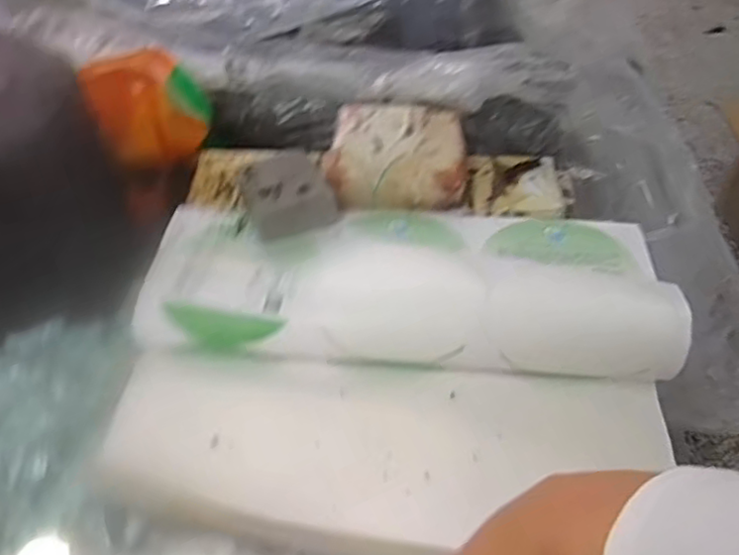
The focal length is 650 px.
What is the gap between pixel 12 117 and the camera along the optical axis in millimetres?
535

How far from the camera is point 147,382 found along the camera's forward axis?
594 mm

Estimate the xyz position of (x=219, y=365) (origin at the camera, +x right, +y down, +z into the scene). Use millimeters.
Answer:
(-139, 81, 604)

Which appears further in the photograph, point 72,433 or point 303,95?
point 303,95

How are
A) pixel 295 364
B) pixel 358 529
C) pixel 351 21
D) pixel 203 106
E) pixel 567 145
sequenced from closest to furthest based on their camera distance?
pixel 358 529, pixel 295 364, pixel 203 106, pixel 351 21, pixel 567 145

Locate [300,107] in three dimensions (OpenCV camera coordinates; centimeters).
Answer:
(-8.5, -20.9, 80.2)

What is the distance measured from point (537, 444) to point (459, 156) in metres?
0.311

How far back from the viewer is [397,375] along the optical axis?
581mm

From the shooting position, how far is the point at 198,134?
0.754 metres

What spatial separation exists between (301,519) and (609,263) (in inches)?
15.11

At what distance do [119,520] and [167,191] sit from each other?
409 mm

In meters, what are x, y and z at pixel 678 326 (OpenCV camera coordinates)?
(0.269, 0.043, 0.568)

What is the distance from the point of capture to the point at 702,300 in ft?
2.945

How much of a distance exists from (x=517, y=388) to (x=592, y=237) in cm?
19.4

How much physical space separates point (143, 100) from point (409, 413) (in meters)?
0.473

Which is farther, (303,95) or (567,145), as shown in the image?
(567,145)

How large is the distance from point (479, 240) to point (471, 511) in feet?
0.868

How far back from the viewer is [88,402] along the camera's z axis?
22.83 inches

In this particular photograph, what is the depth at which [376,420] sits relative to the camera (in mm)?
565

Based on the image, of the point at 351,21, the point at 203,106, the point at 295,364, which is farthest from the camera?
the point at 351,21

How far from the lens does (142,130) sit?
768mm

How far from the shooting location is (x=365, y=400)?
572 mm

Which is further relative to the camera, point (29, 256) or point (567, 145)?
point (567, 145)
